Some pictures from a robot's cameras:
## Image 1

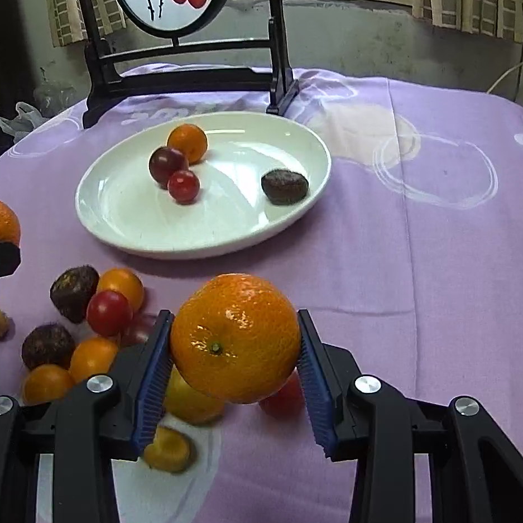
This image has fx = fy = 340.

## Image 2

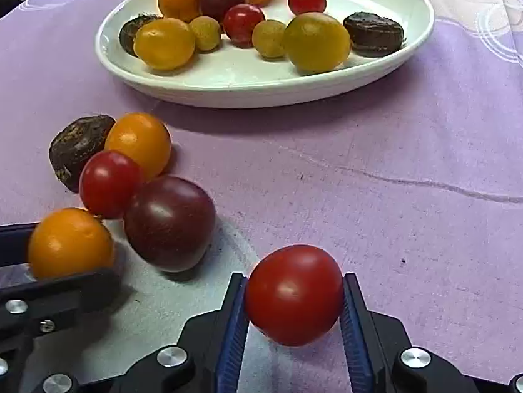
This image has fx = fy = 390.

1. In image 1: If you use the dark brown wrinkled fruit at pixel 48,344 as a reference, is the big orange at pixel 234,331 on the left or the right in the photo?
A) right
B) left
A
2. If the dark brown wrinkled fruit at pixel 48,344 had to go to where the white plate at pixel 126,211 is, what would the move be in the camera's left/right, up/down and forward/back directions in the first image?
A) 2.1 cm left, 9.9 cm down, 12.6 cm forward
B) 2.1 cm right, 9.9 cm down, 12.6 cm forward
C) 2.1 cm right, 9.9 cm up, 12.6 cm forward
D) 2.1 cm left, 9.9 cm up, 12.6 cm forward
C
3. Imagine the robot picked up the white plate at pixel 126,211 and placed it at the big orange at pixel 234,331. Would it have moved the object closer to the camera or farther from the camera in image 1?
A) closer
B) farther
A
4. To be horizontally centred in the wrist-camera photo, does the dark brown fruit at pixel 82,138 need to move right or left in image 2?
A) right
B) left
A
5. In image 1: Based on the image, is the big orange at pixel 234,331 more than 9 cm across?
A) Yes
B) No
B
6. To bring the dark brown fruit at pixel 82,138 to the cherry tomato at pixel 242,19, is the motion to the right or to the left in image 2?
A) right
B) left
A
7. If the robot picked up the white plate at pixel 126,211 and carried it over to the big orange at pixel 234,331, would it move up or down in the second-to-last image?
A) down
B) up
A
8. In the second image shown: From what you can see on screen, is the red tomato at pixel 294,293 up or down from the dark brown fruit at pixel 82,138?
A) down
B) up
A
